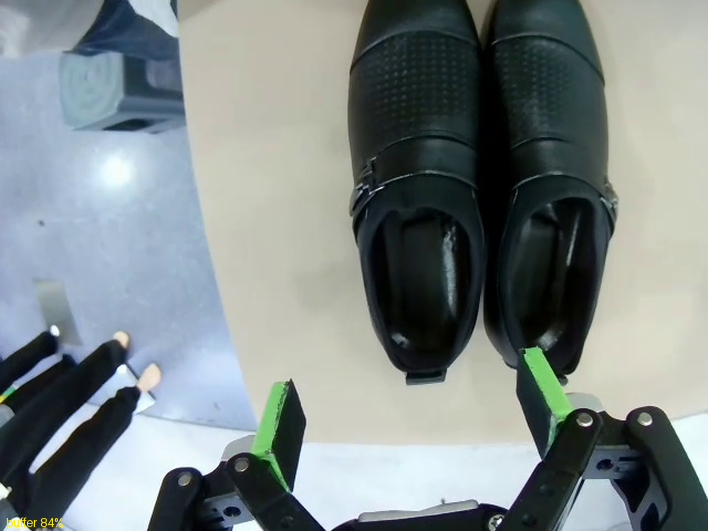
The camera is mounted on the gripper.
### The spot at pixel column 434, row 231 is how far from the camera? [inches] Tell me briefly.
About 10.0 inches.

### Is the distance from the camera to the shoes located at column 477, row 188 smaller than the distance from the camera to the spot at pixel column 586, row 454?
no

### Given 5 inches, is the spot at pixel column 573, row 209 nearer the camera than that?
no

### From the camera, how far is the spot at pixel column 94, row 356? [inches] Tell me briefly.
Depth: 56.1 inches.

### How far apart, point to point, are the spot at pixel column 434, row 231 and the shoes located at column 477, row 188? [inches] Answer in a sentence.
It's about 2.5 inches.

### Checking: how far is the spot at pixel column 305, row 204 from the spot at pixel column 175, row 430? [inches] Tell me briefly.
70.2 inches

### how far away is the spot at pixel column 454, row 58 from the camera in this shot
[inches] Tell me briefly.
Roughly 8.0 inches from the viewpoint.

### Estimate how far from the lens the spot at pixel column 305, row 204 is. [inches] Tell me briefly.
11.6 inches, roughly.

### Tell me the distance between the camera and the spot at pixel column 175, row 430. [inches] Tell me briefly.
Somewhere near 65.7 inches.

